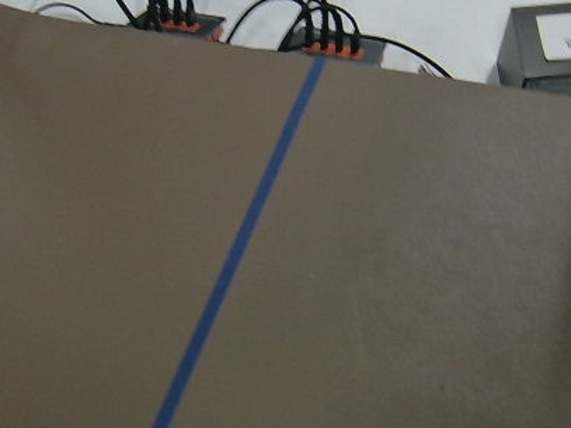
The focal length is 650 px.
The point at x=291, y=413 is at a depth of 15.8 inches.
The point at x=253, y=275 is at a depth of 17.8 inches.
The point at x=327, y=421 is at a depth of 15.6 inches.
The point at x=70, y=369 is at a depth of 17.0 inches.
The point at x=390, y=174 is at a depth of 18.9 inches.
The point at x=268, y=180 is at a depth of 19.3 inches.
